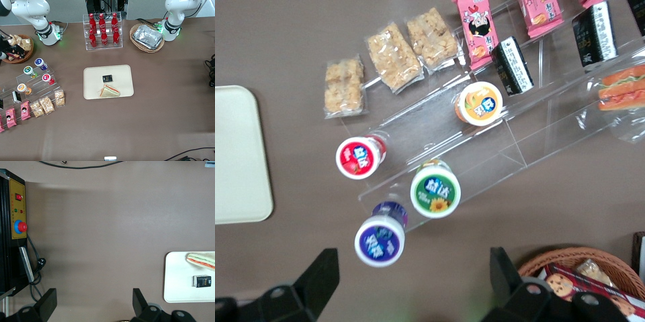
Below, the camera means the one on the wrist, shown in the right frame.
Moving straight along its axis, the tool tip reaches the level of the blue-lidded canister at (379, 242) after 12.4 centimetres.
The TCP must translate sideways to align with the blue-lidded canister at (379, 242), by 4.9 centimetres to the left.
